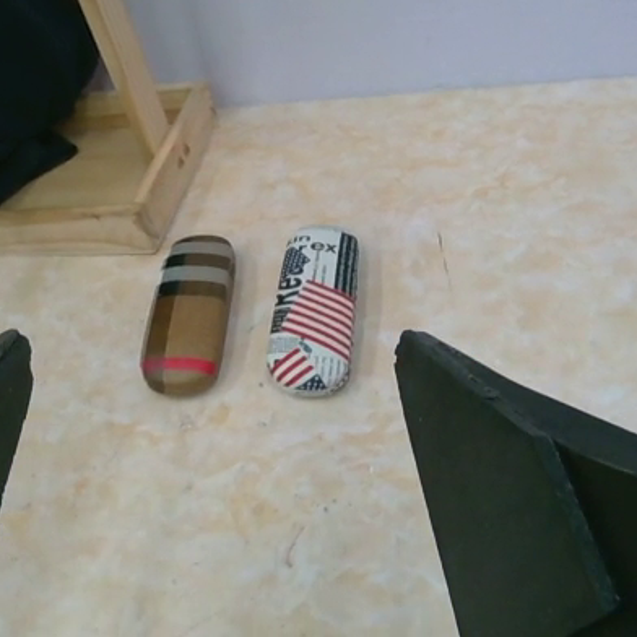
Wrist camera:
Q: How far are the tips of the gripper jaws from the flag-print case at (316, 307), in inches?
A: about 13.2 in
